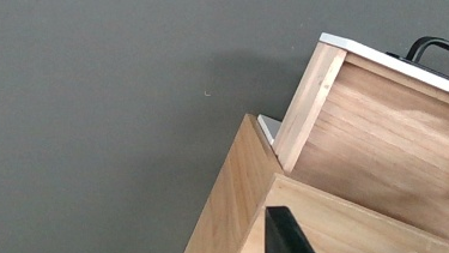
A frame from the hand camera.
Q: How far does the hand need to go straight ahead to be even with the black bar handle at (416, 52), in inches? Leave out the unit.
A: 10.8
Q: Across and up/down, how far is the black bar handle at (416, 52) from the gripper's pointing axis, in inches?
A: 9.8 to the right and 1.9 up
